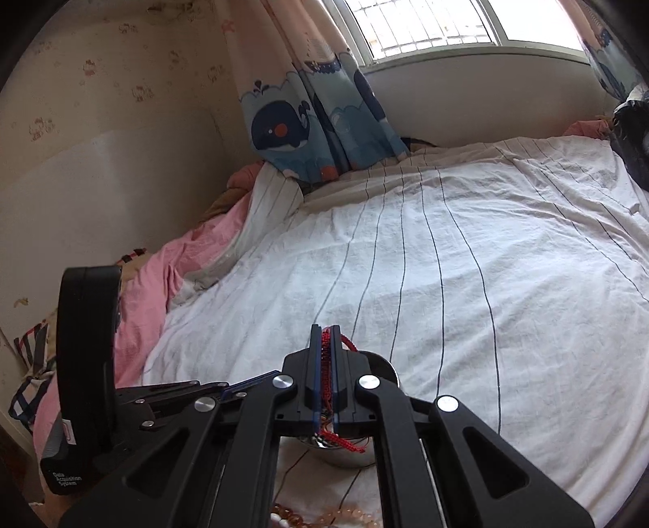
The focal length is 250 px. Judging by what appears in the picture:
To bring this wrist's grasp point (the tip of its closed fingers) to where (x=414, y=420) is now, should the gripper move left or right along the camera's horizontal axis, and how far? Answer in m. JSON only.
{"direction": "right", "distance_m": 0.025}

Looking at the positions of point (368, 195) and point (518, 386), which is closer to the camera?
point (518, 386)

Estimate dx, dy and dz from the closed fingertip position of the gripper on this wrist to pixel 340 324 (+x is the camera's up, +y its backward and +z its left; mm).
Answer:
(-28, -185, -18)

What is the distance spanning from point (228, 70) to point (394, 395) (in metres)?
1.432

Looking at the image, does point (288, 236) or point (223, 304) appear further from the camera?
point (288, 236)

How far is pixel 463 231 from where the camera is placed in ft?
1.291

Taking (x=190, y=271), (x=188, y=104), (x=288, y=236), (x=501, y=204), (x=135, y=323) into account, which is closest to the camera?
(x=135, y=323)

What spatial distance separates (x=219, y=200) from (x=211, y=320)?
0.582m

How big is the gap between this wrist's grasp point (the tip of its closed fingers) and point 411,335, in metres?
0.156

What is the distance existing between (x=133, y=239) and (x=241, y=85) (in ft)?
2.353

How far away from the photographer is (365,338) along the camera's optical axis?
281mm

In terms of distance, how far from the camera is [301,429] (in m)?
0.069

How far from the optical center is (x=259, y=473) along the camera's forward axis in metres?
0.044

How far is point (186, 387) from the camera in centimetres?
14.7

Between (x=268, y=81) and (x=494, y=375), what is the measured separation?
42.33 inches

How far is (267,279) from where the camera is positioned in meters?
0.498

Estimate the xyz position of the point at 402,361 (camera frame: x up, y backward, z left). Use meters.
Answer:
(-0.088, -0.232, -0.077)

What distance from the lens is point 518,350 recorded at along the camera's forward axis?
169 mm

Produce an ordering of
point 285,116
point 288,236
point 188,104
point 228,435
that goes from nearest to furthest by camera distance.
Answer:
point 228,435, point 288,236, point 285,116, point 188,104

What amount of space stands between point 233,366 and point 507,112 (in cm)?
109.8

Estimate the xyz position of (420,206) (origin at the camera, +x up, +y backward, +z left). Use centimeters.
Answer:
(15.1, -52.7, -21.6)

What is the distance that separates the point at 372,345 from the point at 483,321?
0.125m

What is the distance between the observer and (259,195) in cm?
71.1

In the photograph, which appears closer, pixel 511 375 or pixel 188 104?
pixel 511 375

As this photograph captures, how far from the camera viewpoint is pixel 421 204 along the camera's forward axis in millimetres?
535

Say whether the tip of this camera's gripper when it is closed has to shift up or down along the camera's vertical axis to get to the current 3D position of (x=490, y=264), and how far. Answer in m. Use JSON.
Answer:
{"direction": "up", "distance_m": 0.048}

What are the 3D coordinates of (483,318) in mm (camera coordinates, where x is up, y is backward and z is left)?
(-47, -220, -164)
